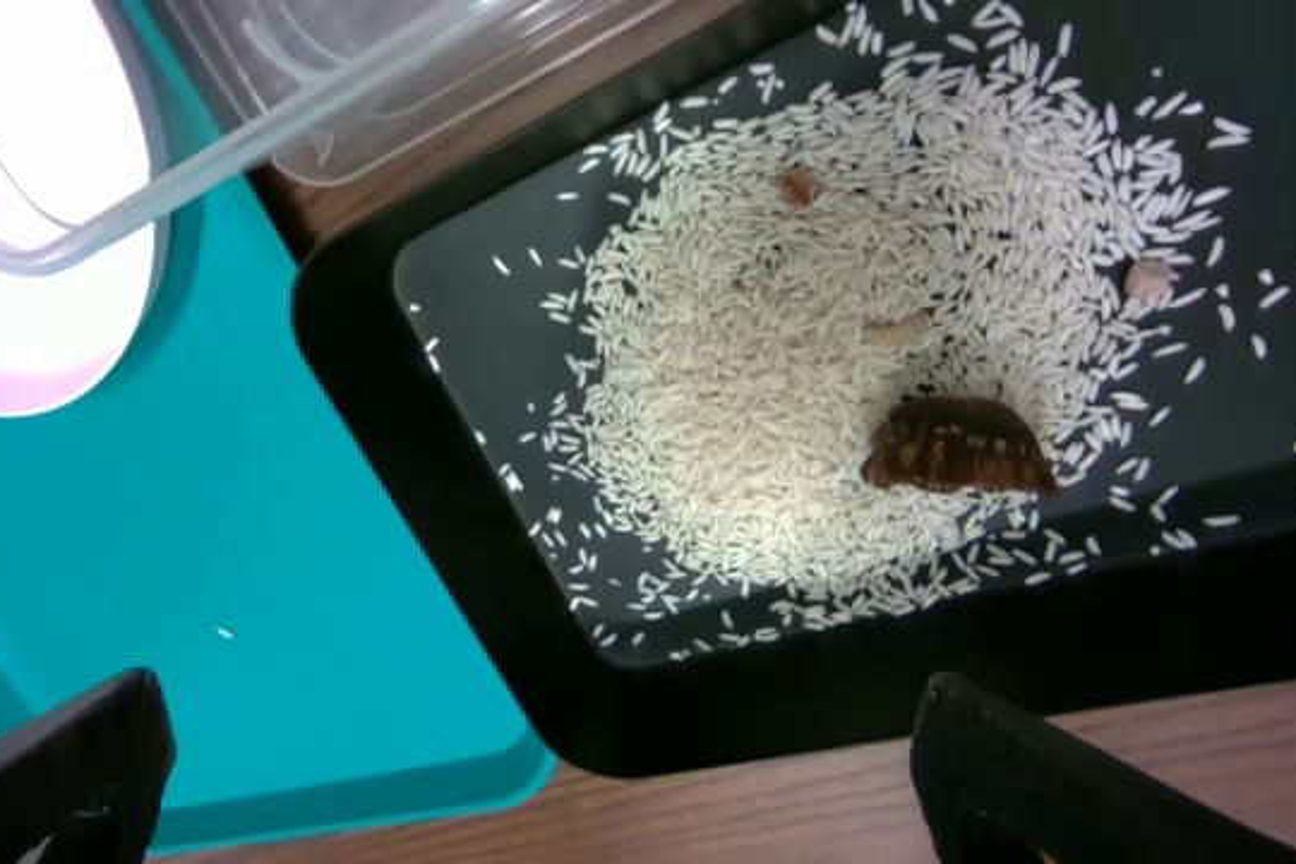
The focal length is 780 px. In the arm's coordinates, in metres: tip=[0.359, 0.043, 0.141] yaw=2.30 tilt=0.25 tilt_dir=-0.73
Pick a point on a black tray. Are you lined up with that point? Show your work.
Black tray: pixel (1150, 627)
Where the gripper would land: (665, 336)
Gap right in the image ≈ 0.137 m
Gap up in the image ≈ -0.066 m
Image right, in the arm's axes = (cos(yaw), sin(yaw)) = (cos(2.30), sin(2.30)) = (-0.666, 0.746)
Image up, in the arm's axes = (-sin(yaw), cos(yaw)) = (-0.746, -0.666)
Move = gap right × image right + gap up × image up = 0.137 × (-0.666, 0.746) + (-0.066) × (-0.746, -0.666) = (-0.042, 0.146) m
New position = tip + move = (0.359, 0.043) + (-0.042, 0.146) = (0.317, 0.189) m
Distance to move = √((-0.042)² + 0.146²) = 0.152 m
Lined up (within 0.02 m)? 0.152 ≥ 0.02, so no
